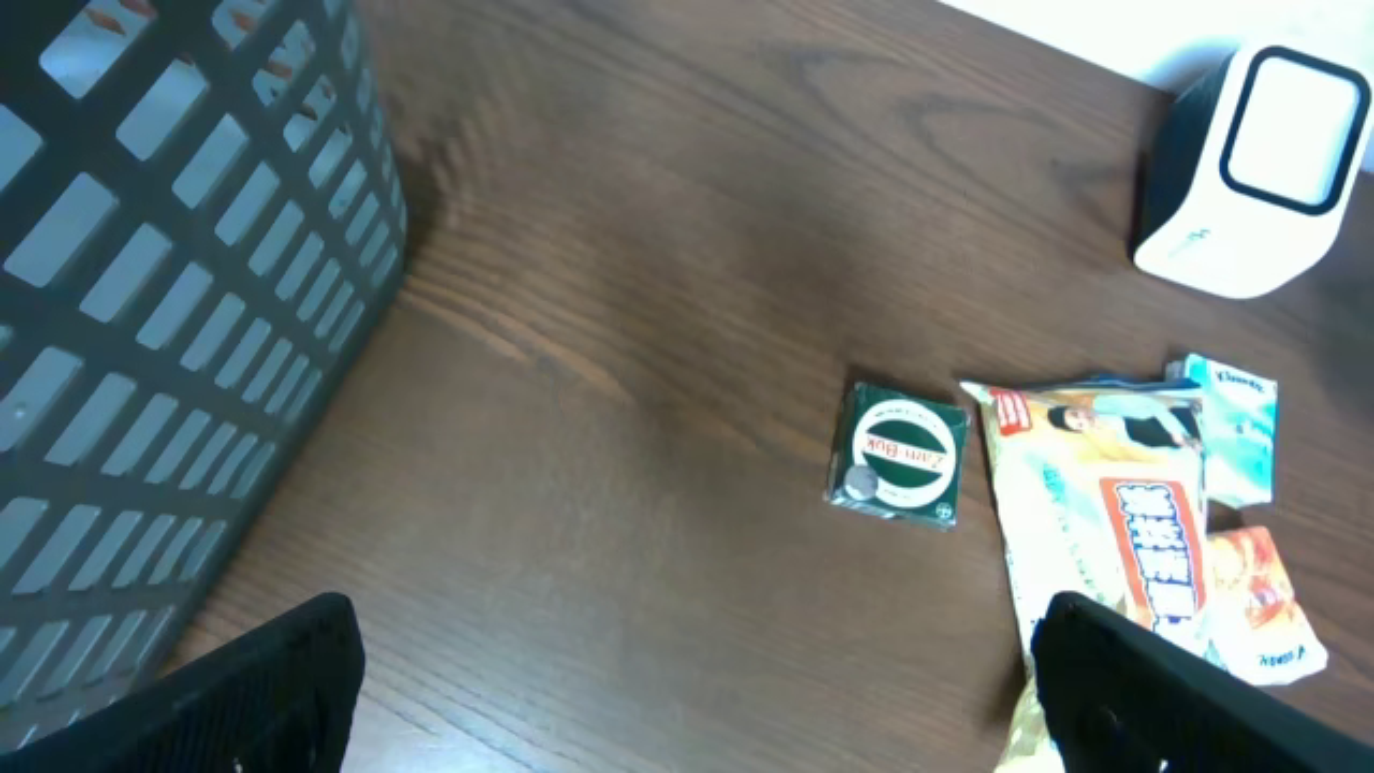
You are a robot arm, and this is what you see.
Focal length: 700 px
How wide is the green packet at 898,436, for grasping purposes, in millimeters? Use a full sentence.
In reality, the green packet at 898,436 is 65 mm wide.

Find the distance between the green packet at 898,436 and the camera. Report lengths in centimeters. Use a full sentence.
Along the camera's viewing axis, the green packet at 898,436 is 36 cm out.

